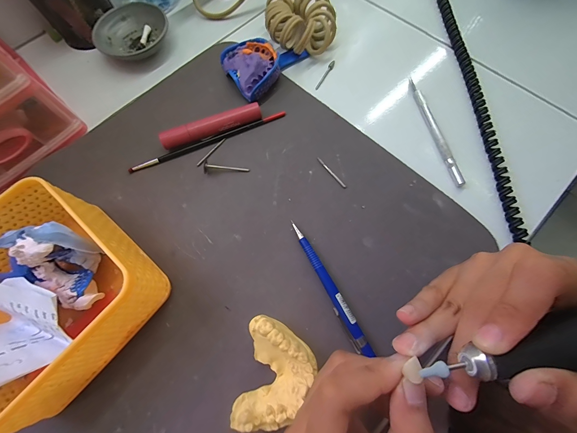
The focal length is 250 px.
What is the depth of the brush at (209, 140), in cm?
26.8
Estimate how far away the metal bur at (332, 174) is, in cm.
24.9
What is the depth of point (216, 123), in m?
0.257
